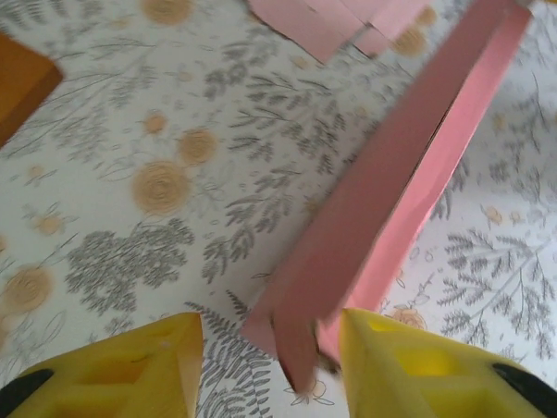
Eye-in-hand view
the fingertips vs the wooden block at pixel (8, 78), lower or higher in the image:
lower
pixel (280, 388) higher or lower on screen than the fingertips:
lower
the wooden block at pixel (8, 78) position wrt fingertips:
left: 187mm, then up: 36mm, then forward: 199mm
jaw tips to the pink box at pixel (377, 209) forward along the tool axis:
79mm
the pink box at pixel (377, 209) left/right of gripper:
right
